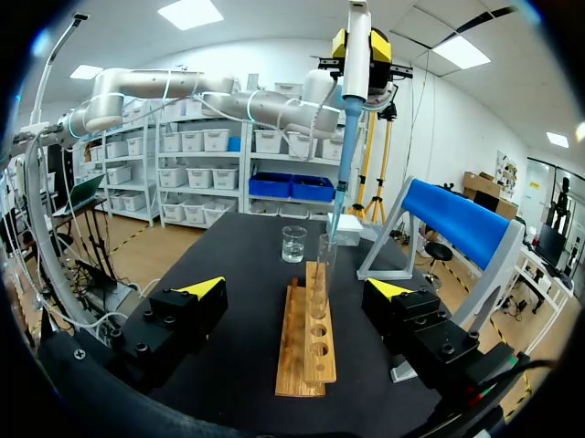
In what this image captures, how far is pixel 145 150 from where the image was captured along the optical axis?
175.3cm

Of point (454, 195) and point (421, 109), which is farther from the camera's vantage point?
point (421, 109)

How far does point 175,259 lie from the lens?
157.5cm

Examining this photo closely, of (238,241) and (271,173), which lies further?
(271,173)

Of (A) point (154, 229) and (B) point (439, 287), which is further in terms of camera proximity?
(A) point (154, 229)

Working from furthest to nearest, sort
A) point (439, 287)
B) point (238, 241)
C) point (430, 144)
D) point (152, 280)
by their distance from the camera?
point (430, 144)
point (439, 287)
point (152, 280)
point (238, 241)

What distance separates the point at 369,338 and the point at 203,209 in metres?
2.071

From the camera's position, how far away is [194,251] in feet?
1.614

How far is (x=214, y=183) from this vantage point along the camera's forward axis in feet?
6.565

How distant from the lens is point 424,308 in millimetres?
69

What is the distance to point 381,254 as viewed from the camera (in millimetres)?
569

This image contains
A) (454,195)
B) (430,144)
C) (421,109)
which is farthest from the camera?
(430,144)

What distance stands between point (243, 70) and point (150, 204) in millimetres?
2169

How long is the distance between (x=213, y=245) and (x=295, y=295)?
31.1 cm

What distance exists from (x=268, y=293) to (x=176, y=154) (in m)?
2.109

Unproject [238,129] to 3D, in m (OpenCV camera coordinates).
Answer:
(-0.716, -1.039, 2.132)

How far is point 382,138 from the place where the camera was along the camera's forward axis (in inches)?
85.29

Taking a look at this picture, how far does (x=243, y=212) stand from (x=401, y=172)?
2107 mm

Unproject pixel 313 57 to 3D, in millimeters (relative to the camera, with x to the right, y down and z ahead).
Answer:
(225, -2007, 1876)

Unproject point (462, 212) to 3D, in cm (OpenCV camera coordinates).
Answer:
(24.0, -0.2, 20.3)

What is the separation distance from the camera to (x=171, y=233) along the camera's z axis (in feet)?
6.645

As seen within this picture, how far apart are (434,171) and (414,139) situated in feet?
1.969

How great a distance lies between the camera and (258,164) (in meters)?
2.386
